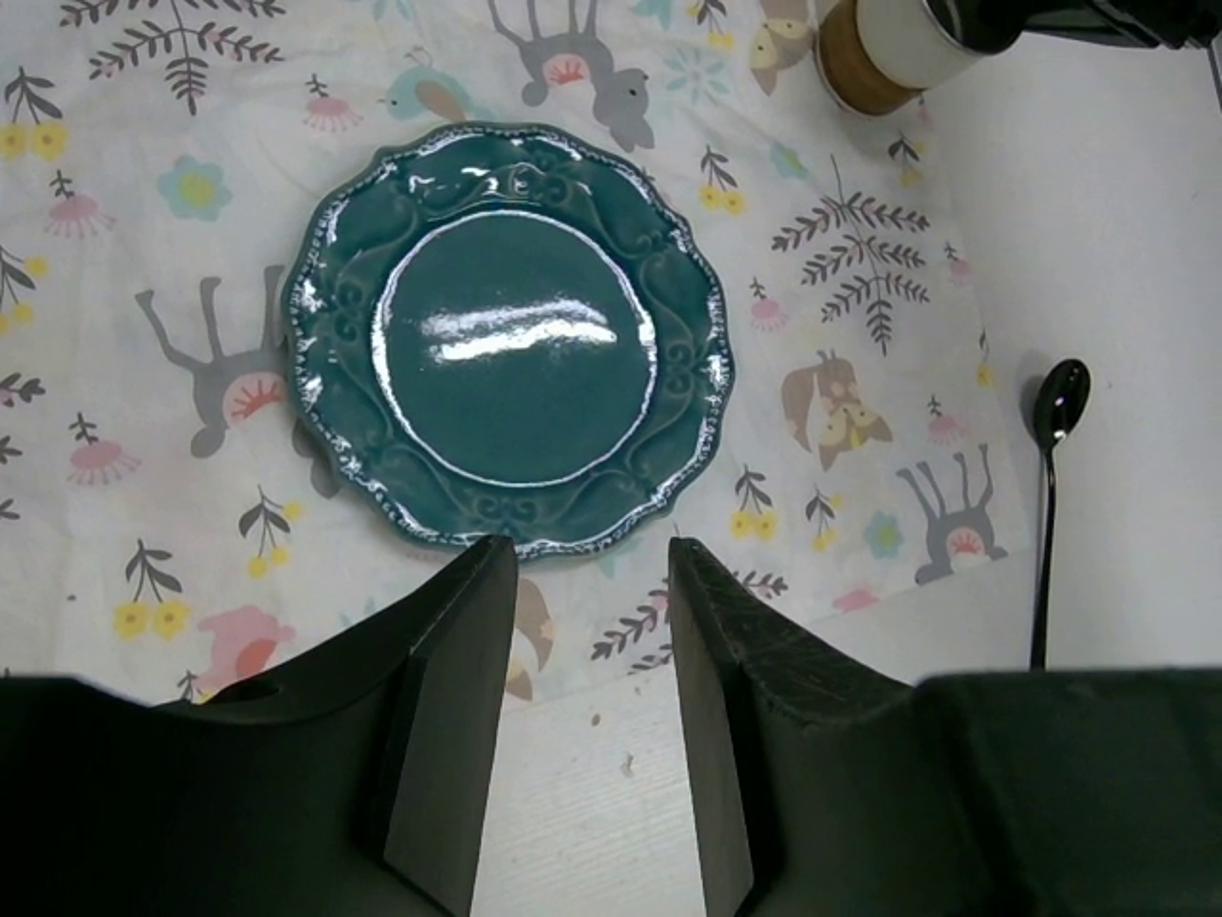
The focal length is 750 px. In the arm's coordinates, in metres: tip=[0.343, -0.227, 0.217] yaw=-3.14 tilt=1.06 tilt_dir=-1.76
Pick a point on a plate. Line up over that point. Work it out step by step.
Plate: at (506, 316)
Where the gripper would land: (459, 564)
Offset right in the picture ≈ 0.018 m
Offset up in the picture ≈ 0.115 m
Picture right, in the arm's axes = (cos(yaw), sin(yaw)) = (cos(-3.14), sin(-3.14)) = (-1.000, -0.002)
Picture up, in the arm's axes = (-sin(yaw), cos(yaw)) = (0.002, -1.000)
Move = offset right × picture right + offset up × picture up = 0.018 × (-1.000, -0.002) + 0.115 × (0.002, -1.000) = (-0.018, -0.115) m
Goal = tip + move = (0.343, -0.227) + (-0.018, -0.115) = (0.325, -0.342) m
Length of the move = √((-0.018)² + (-0.115)²) = 0.116 m
Lined up to begin with (within 0.02 m)? 0.116 ≥ 0.02, so no
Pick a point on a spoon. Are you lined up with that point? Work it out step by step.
Spoon: at (1062, 396)
Where the gripper would land: (459, 564)
Offset right in the picture ≈ 0.351 m
Offset up in the picture ≈ 0.098 m
Picture right, in the arm's axes = (cos(yaw), sin(yaw)) = (cos(-3.14), sin(-3.14)) = (-1.000, -0.002)
Picture up, in the arm's axes = (-sin(yaw), cos(yaw)) = (0.002, -1.000)
Move = offset right × picture right + offset up × picture up = 0.351 × (-1.000, -0.002) + 0.098 × (0.002, -1.000) = (-0.351, -0.099) m
Goal = tip + move = (0.343, -0.227) + (-0.351, -0.099) = (-0.008, -0.326) m
Length of the move = √((-0.351)² + (-0.099)²) = 0.365 m
Lined up (within 0.02 m)? 0.365 ≥ 0.02, so no
